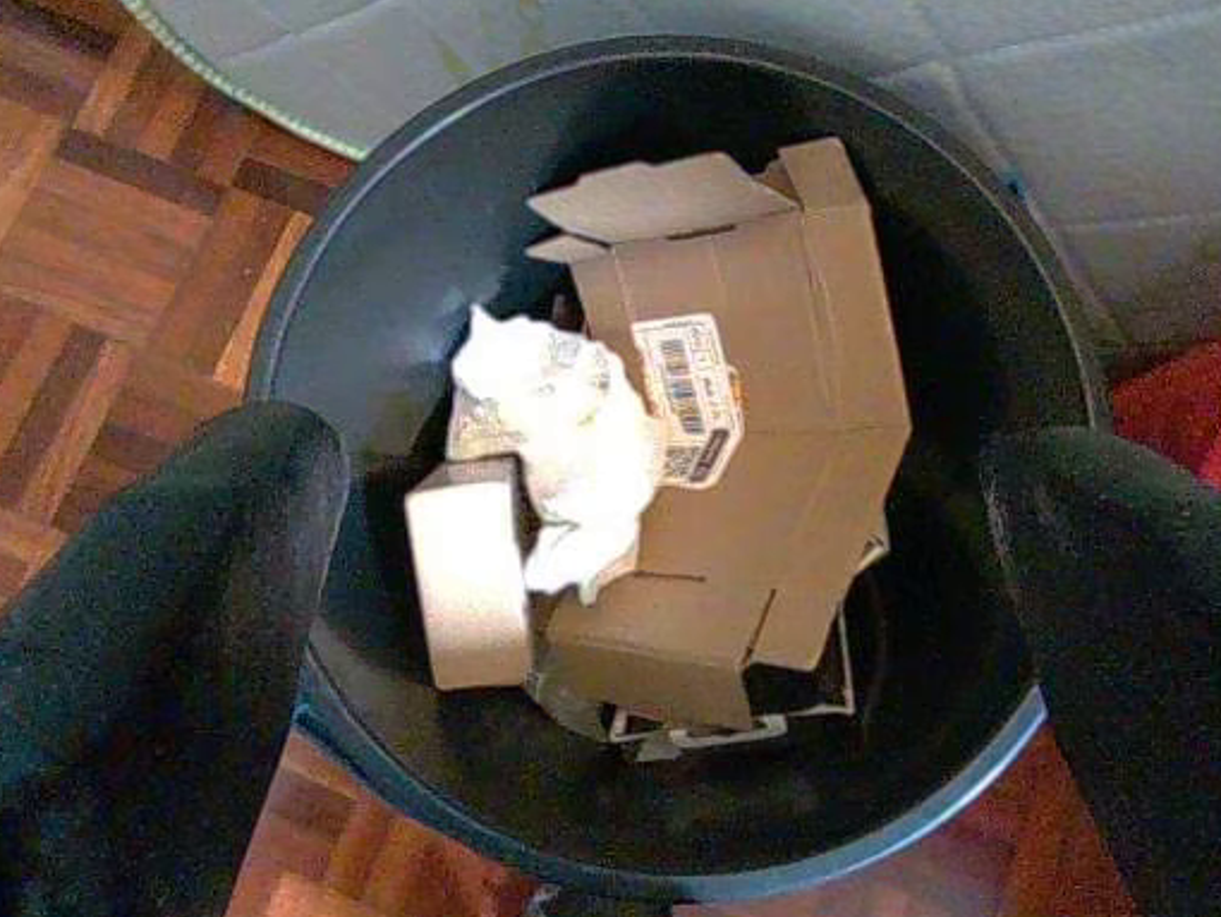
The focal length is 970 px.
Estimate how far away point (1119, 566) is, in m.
0.080
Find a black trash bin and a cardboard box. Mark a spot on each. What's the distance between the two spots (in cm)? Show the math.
Black trash bin: at (429, 226), depth ≈ 39.1 cm
Cardboard box: at (733, 286), depth ≈ 44.1 cm
Offset in the image plane ≈ 12.9 cm
Depth offset = 44.1 − 39.1 = 5.0 cm
Distance = √(offset in the image plane² + depth offset²) = √(12.9² + 5.0²) = 13.8 cm
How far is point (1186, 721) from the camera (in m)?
0.072
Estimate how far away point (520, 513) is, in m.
0.415
